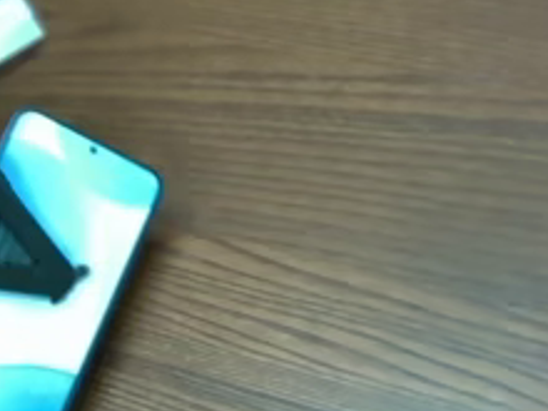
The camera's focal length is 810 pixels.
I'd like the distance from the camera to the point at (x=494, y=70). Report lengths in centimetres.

45.1 cm

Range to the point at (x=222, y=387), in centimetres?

38.3 cm

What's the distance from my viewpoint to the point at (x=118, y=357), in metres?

0.394 m

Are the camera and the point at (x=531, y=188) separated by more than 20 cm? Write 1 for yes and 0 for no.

1

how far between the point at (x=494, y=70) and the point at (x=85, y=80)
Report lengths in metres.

0.228 m

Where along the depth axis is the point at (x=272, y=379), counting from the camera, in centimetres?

38.2 cm

